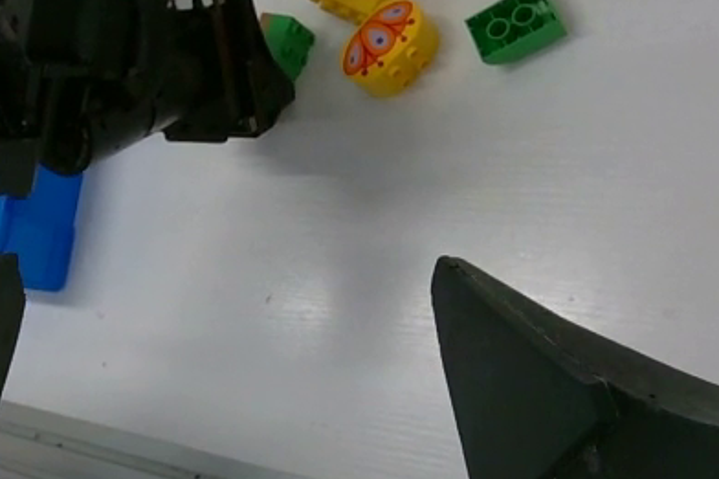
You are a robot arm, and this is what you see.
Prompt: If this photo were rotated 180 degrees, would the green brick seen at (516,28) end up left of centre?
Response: yes

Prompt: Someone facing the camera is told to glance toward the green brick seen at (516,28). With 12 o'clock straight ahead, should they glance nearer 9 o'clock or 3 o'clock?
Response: 9 o'clock

